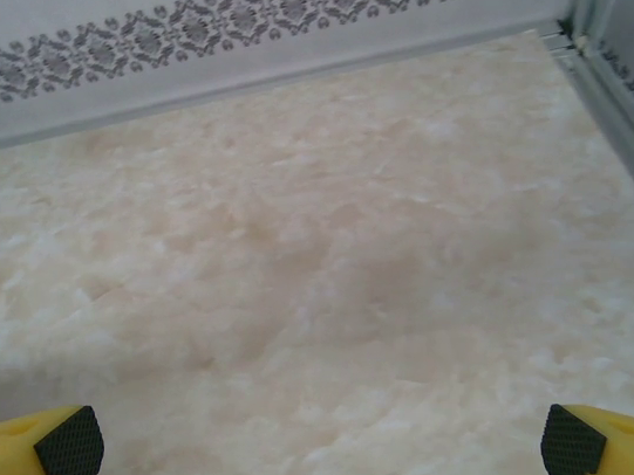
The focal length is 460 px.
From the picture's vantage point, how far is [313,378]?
1.147ft

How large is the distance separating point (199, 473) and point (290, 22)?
0.48 meters

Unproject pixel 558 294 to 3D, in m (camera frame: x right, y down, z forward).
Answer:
(0.187, 0.044, 0.352)

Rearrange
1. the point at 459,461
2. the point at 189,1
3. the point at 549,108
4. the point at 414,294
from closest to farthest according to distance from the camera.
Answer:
the point at 459,461 → the point at 414,294 → the point at 549,108 → the point at 189,1

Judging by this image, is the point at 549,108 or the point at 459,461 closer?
the point at 459,461

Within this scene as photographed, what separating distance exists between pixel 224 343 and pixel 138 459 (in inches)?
4.16

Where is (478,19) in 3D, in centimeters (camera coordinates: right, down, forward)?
(19.7, -26.7, 56.7)

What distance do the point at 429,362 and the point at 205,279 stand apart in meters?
0.21

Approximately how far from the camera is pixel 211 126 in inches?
21.72

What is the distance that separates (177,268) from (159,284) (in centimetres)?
2.2

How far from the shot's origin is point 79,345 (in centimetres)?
40.6

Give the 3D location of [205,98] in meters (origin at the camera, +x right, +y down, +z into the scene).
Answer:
(-0.141, -0.175, 0.589)

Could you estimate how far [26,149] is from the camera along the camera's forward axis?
598mm

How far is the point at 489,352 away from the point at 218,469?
8.42 inches

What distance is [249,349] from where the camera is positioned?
37.4 cm

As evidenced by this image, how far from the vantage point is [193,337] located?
0.39m

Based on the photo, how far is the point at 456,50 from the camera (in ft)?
1.80

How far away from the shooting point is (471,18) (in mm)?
566

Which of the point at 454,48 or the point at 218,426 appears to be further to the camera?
the point at 454,48

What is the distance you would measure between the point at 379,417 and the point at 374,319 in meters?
0.08

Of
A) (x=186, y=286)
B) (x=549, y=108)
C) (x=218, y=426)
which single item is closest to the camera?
(x=218, y=426)

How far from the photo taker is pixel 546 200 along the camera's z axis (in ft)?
1.32

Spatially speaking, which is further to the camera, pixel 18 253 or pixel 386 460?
pixel 18 253
